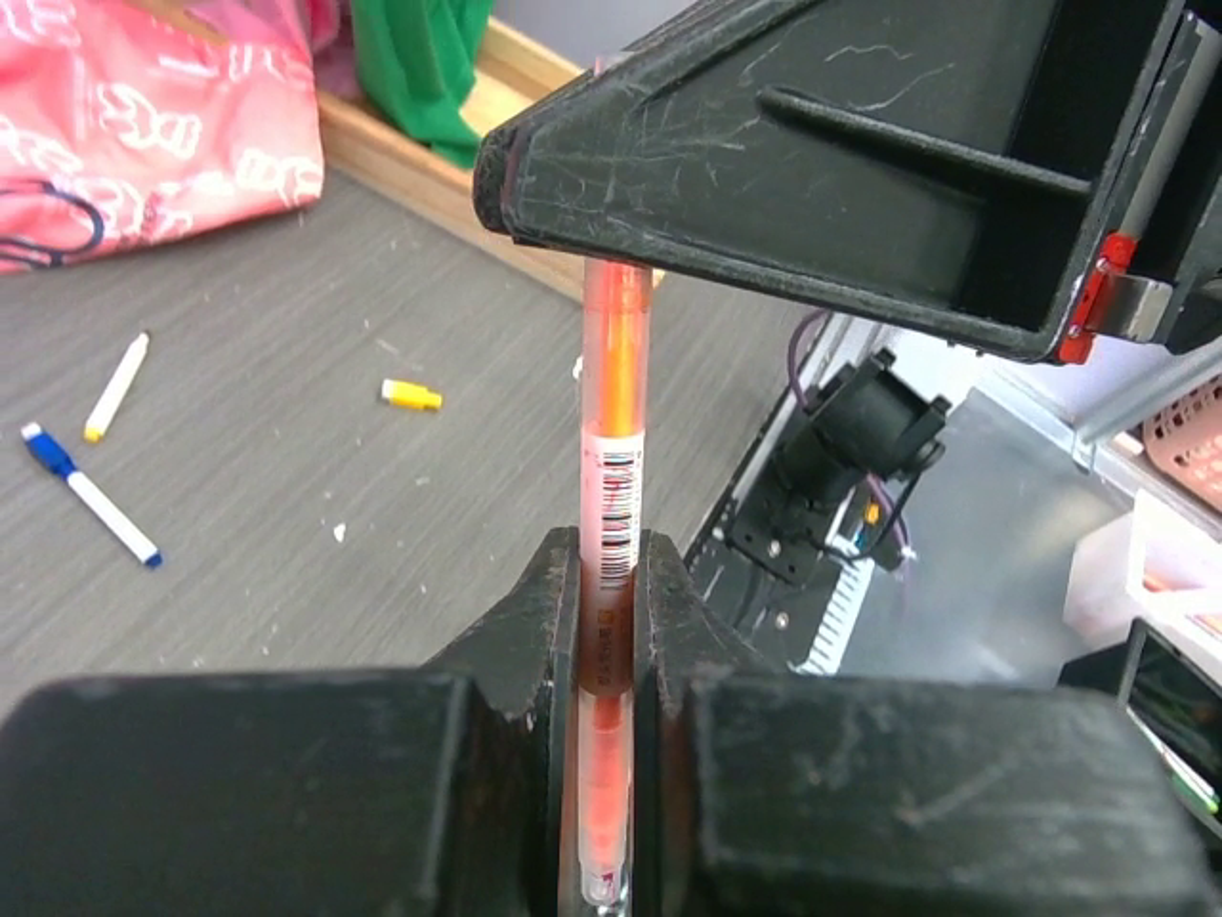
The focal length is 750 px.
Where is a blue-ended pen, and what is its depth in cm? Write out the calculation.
Position in the image: (52, 457)
Edges: (23, 427), (159, 563)
Size in the image = √((159 − 23)² + (563 − 427)²) = 192 px
Physical size ≈ 11.2 cm
Distance = focal length × physical size / size in the image = 750 × 11.2 / 192 = 43.8 cm
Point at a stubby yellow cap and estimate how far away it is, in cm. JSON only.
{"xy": [396, 392], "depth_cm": 52.0}
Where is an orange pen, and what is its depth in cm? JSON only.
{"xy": [617, 291], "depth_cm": 11.5}
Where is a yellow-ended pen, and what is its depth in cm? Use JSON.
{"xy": [104, 411], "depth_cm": 44.7}
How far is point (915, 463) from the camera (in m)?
0.504
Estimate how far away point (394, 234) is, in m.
0.607
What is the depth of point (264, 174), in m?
0.533
